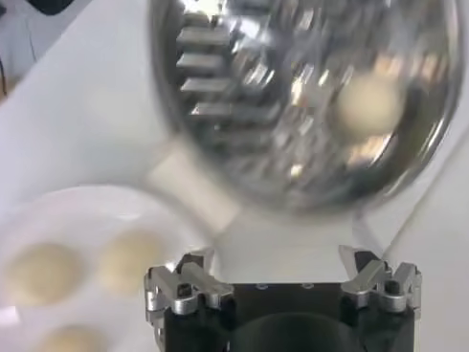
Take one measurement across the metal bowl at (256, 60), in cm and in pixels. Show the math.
Real span ~ 28.4 cm
Opposite edges: (163, 106), (455, 106)
Span in pixels = 455 - 163 = 292 px
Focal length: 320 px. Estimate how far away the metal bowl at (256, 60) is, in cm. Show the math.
Distance from the camera = focal length * real span / span in pixels = 320 * 28.4 / 292 = 31.1 cm
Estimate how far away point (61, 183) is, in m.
0.407
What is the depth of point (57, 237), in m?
0.404
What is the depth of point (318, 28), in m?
0.330
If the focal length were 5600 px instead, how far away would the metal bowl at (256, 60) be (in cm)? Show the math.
Distance from the camera = focal length * real span / span in pixels = 5600 * 28.4 / 292 = 544.7 cm
